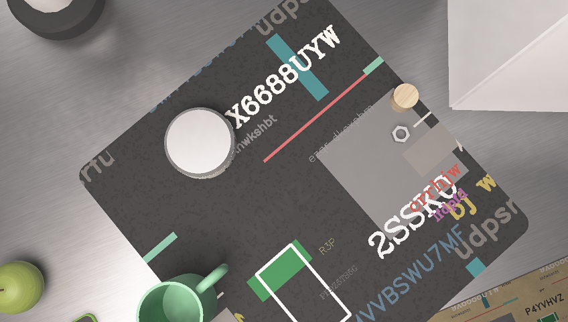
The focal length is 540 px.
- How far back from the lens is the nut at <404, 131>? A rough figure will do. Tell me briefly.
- Looks like 67cm.
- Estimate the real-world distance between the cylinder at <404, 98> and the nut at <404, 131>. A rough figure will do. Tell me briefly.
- Just about 4cm.
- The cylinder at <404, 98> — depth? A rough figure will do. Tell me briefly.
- Approximately 66cm.
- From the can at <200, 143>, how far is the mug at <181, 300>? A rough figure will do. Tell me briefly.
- Looks like 19cm.
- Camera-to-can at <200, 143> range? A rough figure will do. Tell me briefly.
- I'd estimate 64cm.
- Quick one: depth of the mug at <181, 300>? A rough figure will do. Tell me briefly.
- Roughly 65cm.
